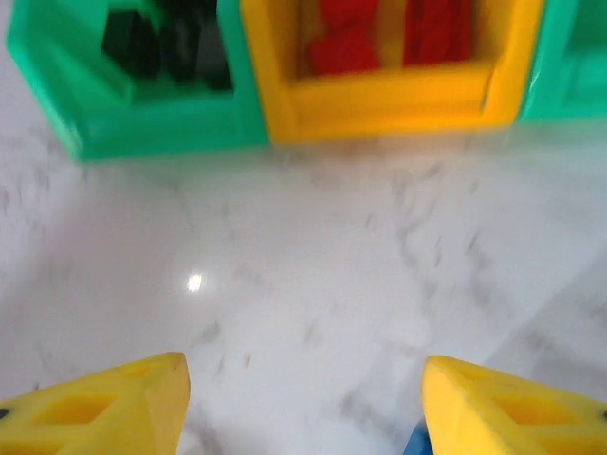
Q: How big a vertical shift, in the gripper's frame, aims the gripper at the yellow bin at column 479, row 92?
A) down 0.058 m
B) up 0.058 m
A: B
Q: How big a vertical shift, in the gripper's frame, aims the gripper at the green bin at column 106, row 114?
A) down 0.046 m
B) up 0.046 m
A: B
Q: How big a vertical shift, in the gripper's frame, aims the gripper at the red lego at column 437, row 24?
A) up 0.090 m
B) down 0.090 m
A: A
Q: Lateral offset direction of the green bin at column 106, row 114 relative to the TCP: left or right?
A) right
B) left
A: B
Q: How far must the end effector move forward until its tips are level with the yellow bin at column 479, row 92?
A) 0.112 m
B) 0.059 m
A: A
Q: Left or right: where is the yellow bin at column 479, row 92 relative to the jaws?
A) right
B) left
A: A
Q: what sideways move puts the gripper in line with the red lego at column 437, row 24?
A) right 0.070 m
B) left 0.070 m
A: A
